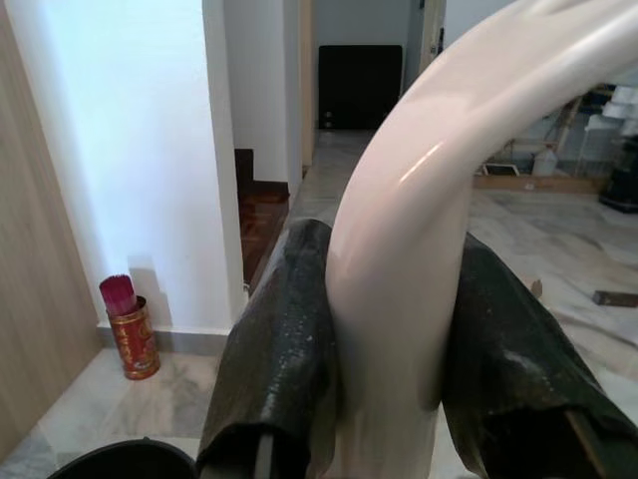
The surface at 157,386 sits 111.9 cm from the camera.
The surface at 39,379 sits 100.9 cm from the camera.
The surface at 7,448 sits 92.8 cm from the camera.
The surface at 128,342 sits 108.3 cm from the camera.
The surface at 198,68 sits 93.6 cm from the camera.
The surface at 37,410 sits 100.4 cm from the camera.
